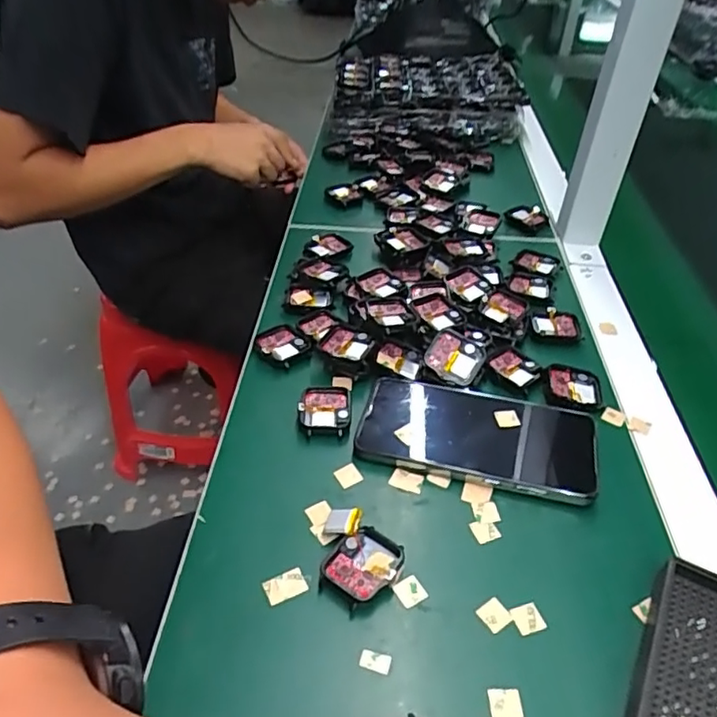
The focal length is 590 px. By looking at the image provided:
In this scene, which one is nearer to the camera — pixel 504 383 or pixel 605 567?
pixel 605 567

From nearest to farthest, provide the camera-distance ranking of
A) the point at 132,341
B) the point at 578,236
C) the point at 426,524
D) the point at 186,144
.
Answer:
the point at 426,524, the point at 578,236, the point at 186,144, the point at 132,341

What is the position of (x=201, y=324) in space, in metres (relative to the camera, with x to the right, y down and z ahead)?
(-0.248, -0.053, 0.934)

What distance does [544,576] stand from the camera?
351 mm

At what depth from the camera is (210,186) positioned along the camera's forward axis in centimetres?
87.8

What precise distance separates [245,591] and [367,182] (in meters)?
0.533

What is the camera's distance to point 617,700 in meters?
0.300

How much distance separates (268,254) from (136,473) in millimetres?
668

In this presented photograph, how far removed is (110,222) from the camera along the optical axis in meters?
0.866

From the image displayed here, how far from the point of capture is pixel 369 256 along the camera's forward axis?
0.624m

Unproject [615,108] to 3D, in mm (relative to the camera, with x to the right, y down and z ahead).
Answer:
(235, -229, 542)

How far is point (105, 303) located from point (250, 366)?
2.159 feet

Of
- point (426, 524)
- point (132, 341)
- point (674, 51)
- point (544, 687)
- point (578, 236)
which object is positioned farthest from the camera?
point (674, 51)

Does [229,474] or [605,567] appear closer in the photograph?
[605,567]

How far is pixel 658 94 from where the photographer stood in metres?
1.379

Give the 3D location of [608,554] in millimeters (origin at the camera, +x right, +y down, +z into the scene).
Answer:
(154, 121, 365)

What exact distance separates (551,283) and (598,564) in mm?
297

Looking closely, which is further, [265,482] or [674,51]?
[674,51]

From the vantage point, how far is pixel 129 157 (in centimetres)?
73.7

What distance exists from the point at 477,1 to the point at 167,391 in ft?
3.650

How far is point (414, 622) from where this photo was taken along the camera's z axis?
0.329 meters

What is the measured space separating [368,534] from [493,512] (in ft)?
0.282

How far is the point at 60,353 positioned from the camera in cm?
170.6
